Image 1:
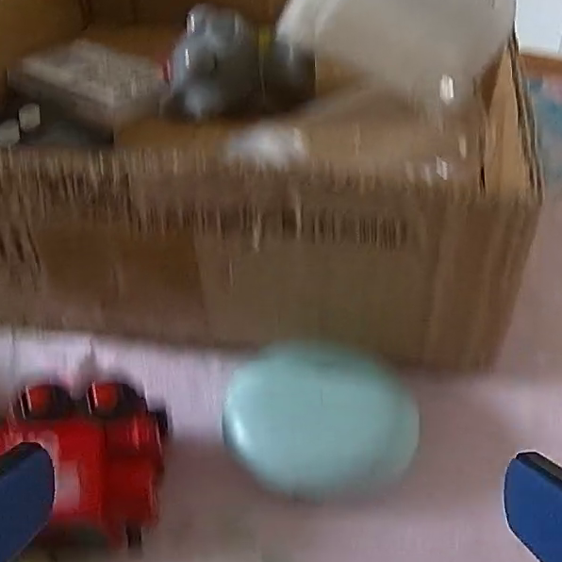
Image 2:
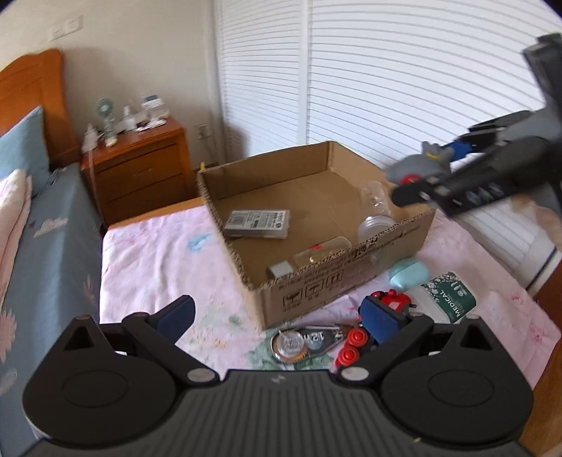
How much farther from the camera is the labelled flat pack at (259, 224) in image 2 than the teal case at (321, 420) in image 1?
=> 14.1 cm.
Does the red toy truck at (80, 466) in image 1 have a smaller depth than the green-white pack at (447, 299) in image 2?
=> Yes.
